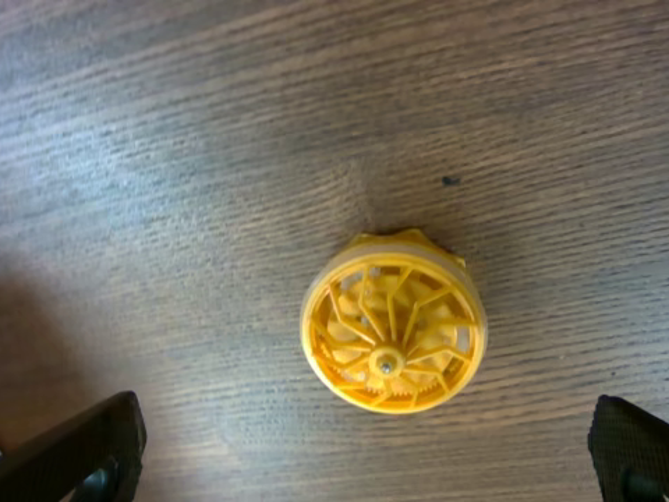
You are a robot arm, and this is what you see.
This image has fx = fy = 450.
At what distance from the camera does the point at (x=540, y=308) appear?
Answer:
~13.7cm
How far away from the viewer does the point at (x=114, y=78) sit?
Answer:
~13.8cm
Compared with the point at (x=38, y=155), is the point at (x=491, y=180) closer to the camera? Yes or no?
Answer:
yes
